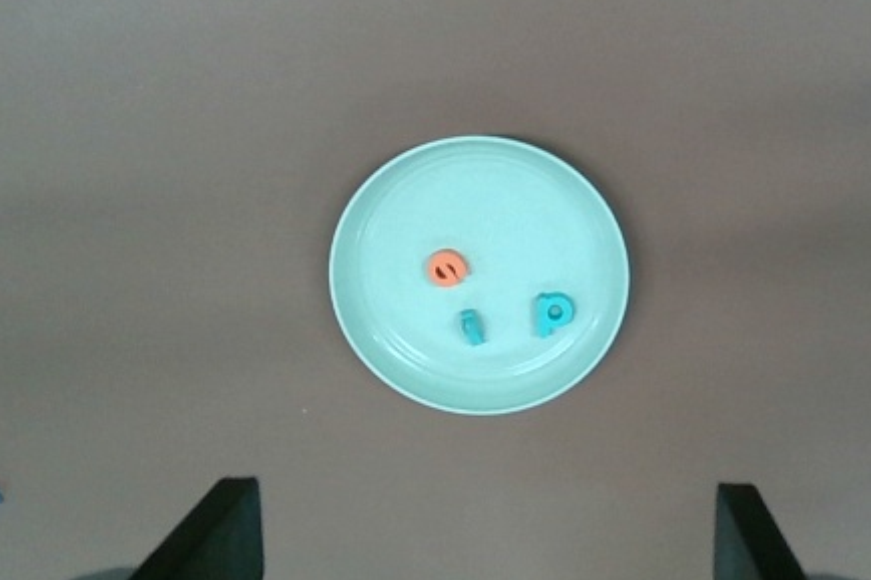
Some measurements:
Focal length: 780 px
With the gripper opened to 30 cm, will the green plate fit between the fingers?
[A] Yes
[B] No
A
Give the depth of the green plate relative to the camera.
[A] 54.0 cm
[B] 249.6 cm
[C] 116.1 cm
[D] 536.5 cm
A
